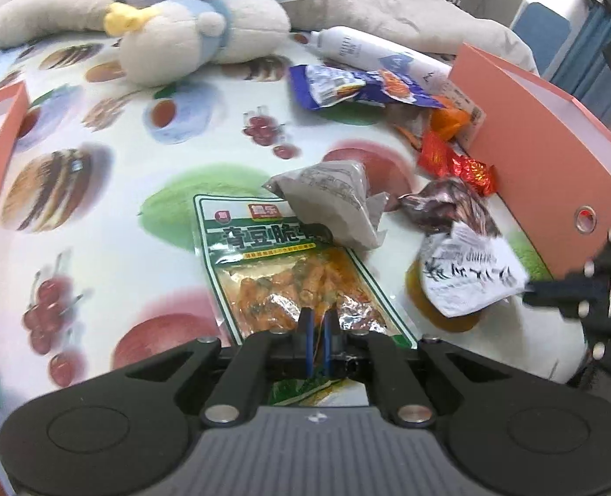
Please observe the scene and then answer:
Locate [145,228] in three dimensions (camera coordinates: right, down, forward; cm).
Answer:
(-10.8, -1.3, 20.2)

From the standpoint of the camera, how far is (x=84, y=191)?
20.7cm

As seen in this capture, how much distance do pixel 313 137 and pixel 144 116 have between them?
16.9cm

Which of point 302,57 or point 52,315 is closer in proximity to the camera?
point 52,315

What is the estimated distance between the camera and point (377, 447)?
0.051 m

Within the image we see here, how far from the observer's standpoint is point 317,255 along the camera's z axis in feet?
0.689

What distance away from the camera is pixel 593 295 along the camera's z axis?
0.122m

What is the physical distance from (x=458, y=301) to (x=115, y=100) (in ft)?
1.214

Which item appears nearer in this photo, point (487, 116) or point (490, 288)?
point (490, 288)

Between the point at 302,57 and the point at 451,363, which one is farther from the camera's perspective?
the point at 302,57

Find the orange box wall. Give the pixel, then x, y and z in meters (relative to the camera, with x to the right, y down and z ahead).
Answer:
[551,163], at (0.241, -0.082, 0.246)

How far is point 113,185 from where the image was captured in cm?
21.7

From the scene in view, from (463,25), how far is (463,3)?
169.5 centimetres

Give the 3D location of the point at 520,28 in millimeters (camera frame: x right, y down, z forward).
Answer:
(1296, -1336, 1316)

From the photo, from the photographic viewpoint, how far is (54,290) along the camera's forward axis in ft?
0.518

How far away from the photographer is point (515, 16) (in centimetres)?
131.8

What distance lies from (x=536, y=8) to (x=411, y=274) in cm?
212.8

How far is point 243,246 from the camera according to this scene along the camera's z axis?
20.1cm

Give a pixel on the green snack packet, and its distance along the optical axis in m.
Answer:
[275, 272], 0.197 m
